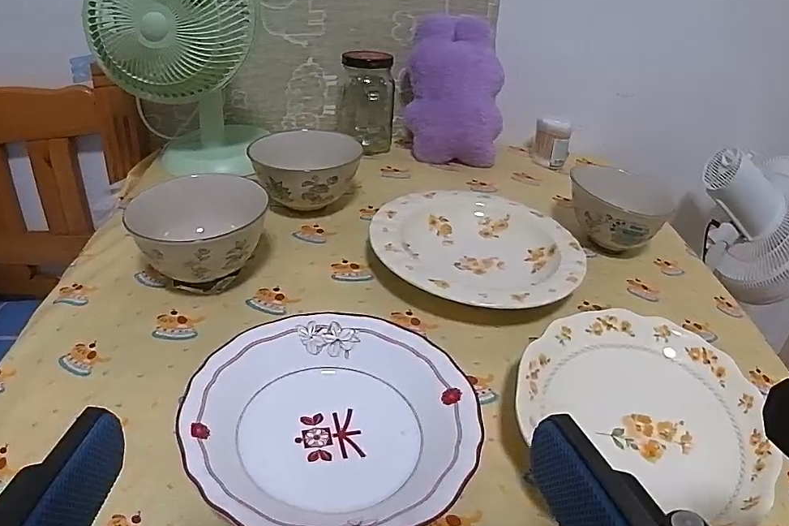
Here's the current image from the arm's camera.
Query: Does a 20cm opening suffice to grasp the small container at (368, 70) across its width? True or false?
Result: True.
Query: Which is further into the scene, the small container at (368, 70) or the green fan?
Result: The small container.
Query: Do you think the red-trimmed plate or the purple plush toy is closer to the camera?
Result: The red-trimmed plate.
